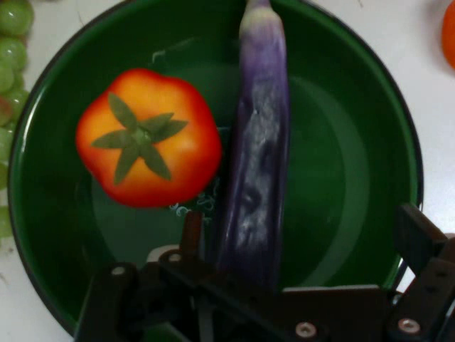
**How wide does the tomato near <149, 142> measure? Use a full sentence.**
From the image, the width of the tomato near <149, 142> is estimated at 0.069 m.

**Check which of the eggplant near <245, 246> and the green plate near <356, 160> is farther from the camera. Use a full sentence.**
Checking the eggplant near <245, 246> against the green plate near <356, 160>, the farther from the camera turns out to be the green plate.

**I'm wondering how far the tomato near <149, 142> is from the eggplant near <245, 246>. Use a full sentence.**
The vector from the eggplant near <245, 246> to the tomato near <149, 142> has a length of 0.068 m.

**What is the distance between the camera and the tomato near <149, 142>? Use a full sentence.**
From the lens, the tomato near <149, 142> is about 0.205 m away.

